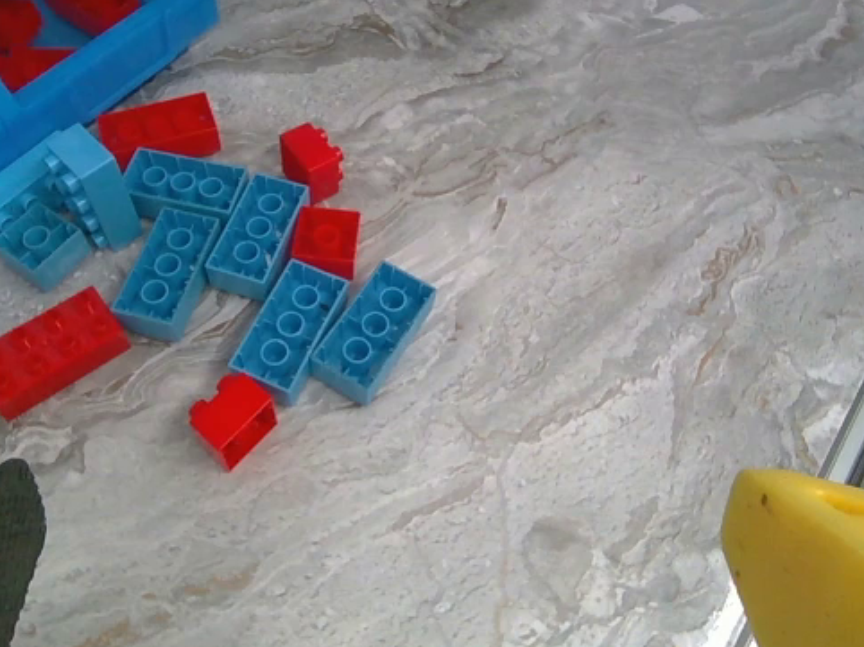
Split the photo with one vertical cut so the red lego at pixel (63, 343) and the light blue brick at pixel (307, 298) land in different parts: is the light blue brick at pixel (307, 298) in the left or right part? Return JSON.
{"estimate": "right"}
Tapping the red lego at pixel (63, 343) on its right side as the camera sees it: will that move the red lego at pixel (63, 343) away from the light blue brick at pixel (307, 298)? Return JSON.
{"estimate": "yes"}
